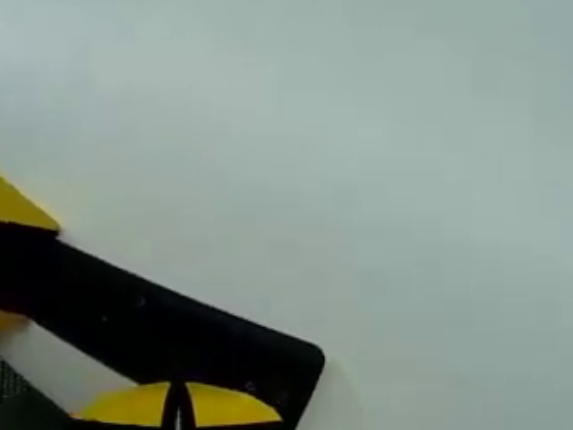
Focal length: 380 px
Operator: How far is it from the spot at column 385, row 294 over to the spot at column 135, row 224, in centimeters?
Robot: Looks like 10.1 centimeters.
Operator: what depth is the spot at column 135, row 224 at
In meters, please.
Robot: Around 0.146 meters.
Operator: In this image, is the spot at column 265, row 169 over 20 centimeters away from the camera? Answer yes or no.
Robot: No.
